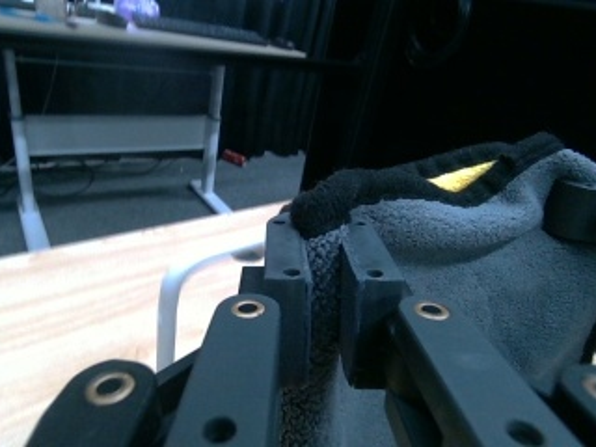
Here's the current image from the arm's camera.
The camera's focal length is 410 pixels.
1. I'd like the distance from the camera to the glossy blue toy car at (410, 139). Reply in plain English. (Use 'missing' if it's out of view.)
missing
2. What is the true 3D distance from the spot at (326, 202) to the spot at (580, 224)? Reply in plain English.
I'd say 12.1 cm.
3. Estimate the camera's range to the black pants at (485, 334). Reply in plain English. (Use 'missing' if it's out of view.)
missing
